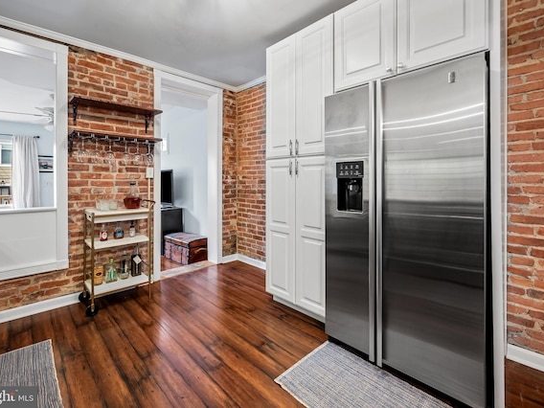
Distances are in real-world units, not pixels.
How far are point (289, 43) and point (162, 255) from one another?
389 cm

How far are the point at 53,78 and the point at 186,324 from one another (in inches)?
135

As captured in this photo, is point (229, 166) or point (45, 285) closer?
point (45, 285)

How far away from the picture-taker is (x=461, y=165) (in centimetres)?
141

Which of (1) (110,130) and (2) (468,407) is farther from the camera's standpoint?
(1) (110,130)

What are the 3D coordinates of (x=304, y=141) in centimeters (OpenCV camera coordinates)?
(28, -54, 240)

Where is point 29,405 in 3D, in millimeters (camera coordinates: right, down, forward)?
(-1332, 1109, 1561)

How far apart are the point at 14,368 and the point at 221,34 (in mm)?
3056

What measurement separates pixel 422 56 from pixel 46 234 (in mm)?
3433

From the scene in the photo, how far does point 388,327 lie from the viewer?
1.73 m

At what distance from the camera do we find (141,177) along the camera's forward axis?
3.30 meters

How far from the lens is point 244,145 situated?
4127mm

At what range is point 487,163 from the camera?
134cm

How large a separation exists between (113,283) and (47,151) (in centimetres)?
578

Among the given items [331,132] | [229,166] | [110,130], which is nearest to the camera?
[331,132]

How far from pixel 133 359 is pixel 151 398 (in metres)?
0.45

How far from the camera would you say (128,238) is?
2999 mm

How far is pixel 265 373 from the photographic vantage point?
5.86 ft

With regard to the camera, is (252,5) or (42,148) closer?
(252,5)

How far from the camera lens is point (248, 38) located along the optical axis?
2764 mm

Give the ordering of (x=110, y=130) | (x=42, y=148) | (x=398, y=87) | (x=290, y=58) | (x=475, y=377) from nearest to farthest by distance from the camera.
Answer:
(x=475, y=377) < (x=398, y=87) < (x=290, y=58) < (x=110, y=130) < (x=42, y=148)

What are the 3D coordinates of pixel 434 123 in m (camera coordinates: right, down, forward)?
(0.89, -0.44, 1.50)

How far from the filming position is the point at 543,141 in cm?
166
